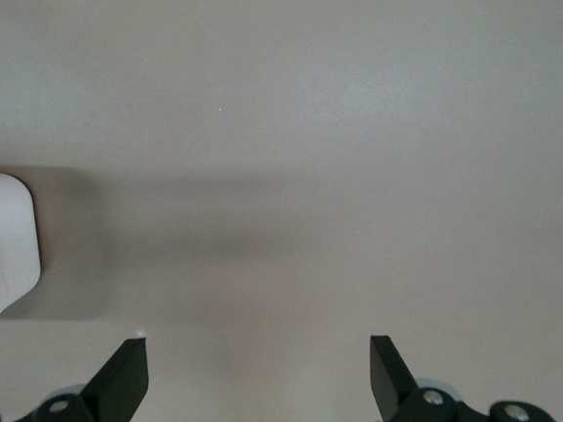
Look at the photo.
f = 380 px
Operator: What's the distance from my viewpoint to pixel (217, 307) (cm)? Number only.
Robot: 62
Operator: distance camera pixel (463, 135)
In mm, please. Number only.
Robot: 543
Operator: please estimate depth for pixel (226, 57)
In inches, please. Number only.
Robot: 21
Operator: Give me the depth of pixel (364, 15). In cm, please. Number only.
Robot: 52
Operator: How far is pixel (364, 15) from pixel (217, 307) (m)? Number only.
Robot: 0.49
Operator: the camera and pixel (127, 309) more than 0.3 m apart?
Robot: yes
